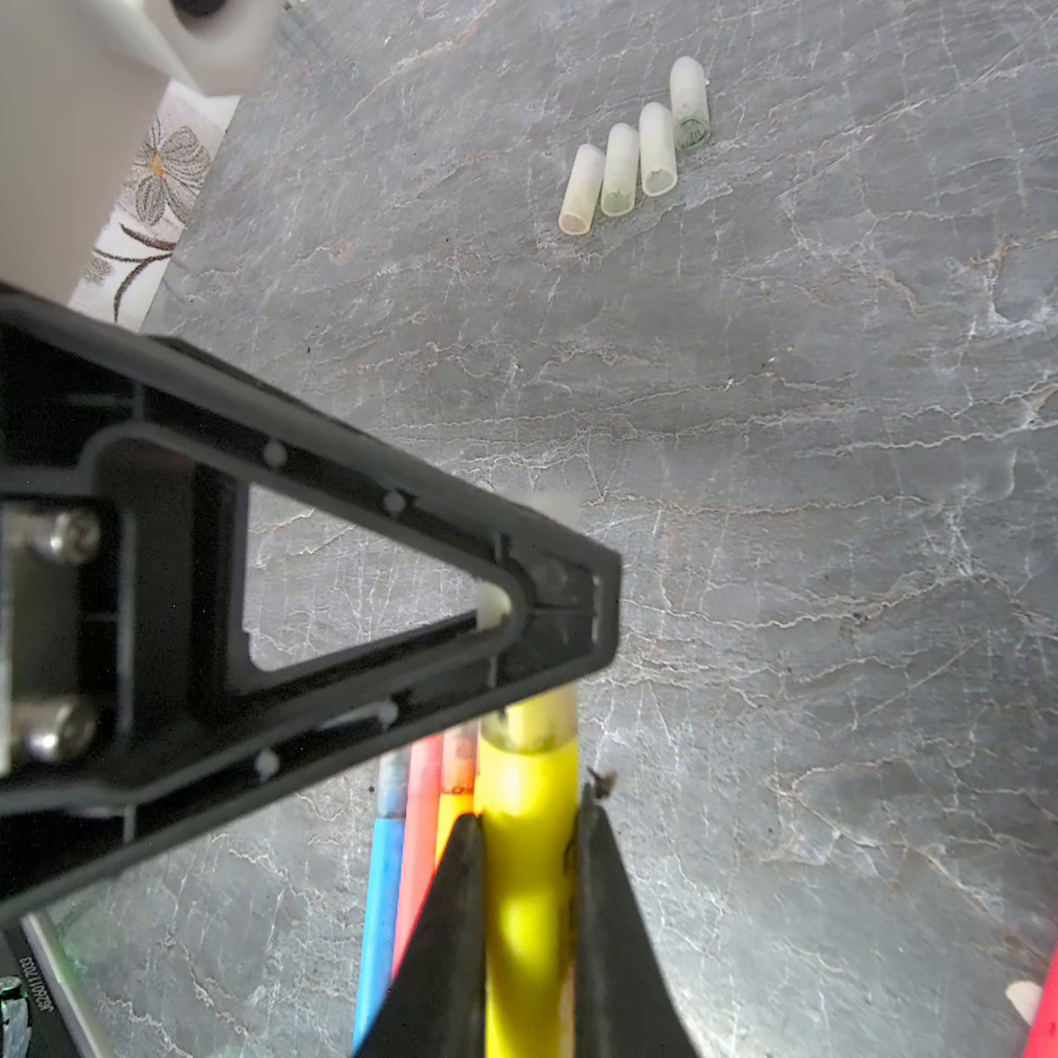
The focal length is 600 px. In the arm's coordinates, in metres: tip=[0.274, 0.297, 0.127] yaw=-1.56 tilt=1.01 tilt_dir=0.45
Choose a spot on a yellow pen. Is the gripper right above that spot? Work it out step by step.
Yellow pen: pixel (530, 824)
Spot straight below the gripper: (520, 849)
Offset right in the picture ~ 0.007 m
Offset up in the picture ~ 0.004 m
Picture right, in the arm's axes = (cos(yaw), sin(yaw)) = (cos(-1.56), sin(-1.56)) = (0.011, -1.000)
Picture up, in the arm's axes = (-sin(yaw), cos(yaw)) = (1.000, 0.011)
Move = offset right * picture right + offset up * picture up = 0.007 * (0.011, -1.000) + 0.004 * (1.000, 0.011) = (0.004, -0.007) m
Target = tip + move = (0.274, 0.297) + (0.004, -0.007) = (0.278, 0.290) m
Length of the move = sqrt(0.004**2 + (-0.007)**2) = 0.008 m
Lined up (within 0.02 m)? 0.008 < 0.02, so yes
